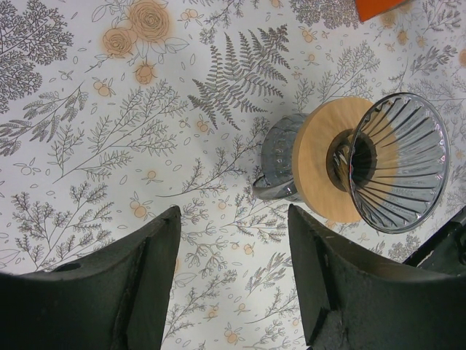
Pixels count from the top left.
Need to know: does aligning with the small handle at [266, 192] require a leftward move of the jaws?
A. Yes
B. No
B
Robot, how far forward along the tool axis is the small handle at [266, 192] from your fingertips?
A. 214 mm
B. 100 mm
B
